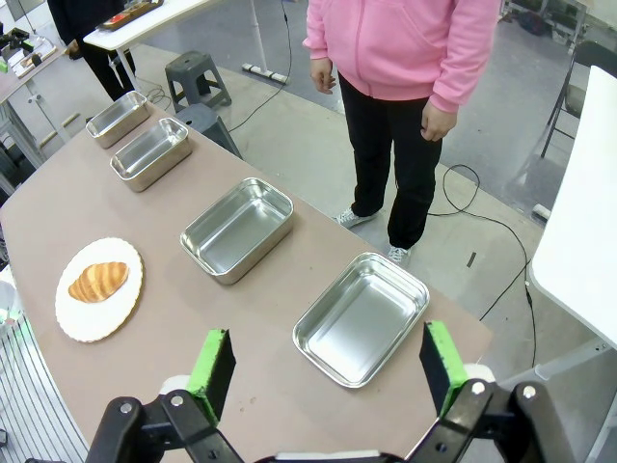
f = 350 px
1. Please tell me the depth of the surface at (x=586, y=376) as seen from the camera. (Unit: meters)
Around 1.111 m
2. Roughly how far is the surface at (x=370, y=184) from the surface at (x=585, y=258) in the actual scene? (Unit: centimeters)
Around 99.9 cm
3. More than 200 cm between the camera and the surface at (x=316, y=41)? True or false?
False
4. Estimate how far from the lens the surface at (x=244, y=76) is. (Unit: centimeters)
Around 259.9 cm
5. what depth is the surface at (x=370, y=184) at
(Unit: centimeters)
Around 144.9 cm
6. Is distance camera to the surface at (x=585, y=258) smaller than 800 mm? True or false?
True
